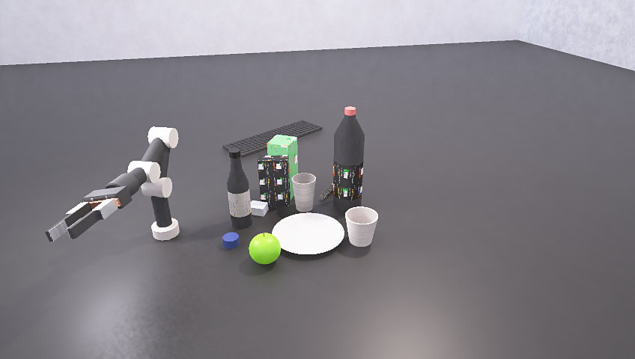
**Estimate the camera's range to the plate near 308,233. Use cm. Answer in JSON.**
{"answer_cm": 118}

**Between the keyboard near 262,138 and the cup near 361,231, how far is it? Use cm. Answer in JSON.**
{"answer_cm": 81}

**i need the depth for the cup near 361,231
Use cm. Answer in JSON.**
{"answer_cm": 110}

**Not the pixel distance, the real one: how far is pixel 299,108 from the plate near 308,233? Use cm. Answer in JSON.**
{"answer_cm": 111}

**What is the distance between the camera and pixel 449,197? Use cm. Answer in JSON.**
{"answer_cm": 137}

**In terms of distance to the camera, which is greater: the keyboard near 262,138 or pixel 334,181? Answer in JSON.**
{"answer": "keyboard near 262,138"}

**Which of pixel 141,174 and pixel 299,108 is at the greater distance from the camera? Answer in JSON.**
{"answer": "pixel 299,108"}

